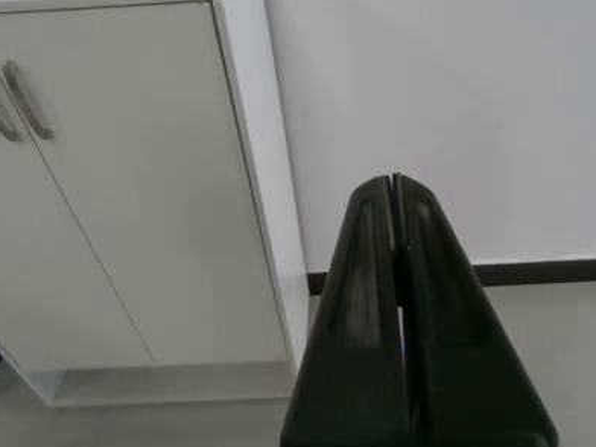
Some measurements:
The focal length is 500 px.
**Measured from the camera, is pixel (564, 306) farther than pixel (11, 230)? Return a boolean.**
True

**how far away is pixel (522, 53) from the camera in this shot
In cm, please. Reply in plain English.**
Around 91.1 cm.

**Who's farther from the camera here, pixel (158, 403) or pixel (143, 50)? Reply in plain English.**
Pixel (158, 403), by depth.

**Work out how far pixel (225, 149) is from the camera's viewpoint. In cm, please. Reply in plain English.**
Depth: 75.8 cm.

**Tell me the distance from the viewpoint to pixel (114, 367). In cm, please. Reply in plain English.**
Its depth is about 120.7 cm.

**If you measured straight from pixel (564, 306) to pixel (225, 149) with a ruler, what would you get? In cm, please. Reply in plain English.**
About 92.5 cm, straight-line.

